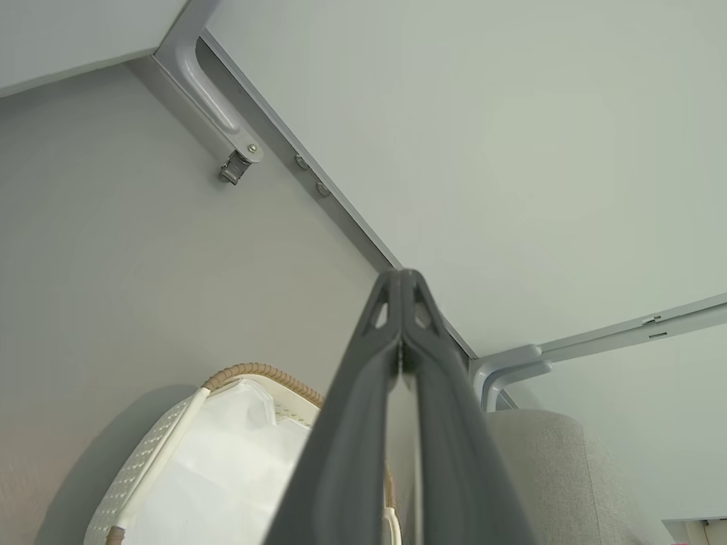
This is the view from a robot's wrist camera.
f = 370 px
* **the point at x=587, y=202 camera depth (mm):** 618
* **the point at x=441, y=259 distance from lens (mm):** 787
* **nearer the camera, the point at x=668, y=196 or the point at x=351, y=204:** point at x=668, y=196
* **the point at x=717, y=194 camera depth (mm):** 542
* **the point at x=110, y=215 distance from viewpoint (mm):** 495
